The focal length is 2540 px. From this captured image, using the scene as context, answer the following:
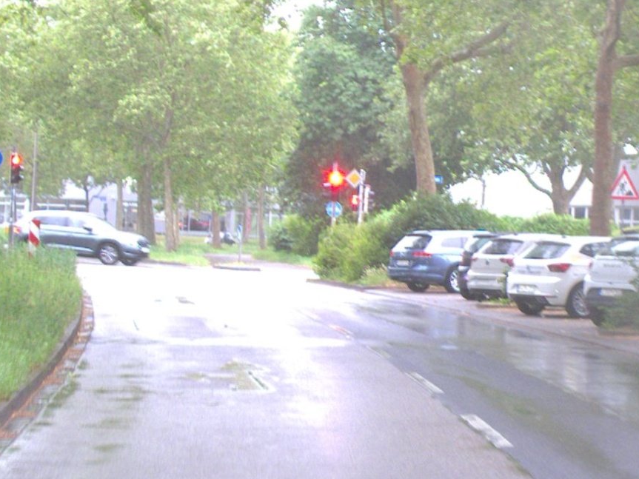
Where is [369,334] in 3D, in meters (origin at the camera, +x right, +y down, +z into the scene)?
(0.58, 1.11, 29.86)

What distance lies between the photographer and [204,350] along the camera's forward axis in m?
26.5

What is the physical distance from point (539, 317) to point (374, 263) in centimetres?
1839

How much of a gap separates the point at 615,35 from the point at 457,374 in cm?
3158

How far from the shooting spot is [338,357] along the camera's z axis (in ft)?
84.6

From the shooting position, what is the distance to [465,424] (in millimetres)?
18601

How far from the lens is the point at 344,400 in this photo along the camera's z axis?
67.9 feet

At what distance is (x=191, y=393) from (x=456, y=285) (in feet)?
95.7

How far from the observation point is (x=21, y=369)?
64.3 ft

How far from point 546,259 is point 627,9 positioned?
32.0 ft

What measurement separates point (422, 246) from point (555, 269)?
14816mm

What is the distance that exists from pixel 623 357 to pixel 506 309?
11.0 metres

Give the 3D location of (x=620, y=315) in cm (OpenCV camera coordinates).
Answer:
(431, 109, 3625)

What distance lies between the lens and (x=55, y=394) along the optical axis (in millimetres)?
20741

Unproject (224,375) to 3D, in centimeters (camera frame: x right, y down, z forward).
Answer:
(-87, 124, 2327)

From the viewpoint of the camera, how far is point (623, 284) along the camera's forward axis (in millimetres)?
39492

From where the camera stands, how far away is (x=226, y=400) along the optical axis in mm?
20613

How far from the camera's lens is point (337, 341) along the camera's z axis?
92.8 ft
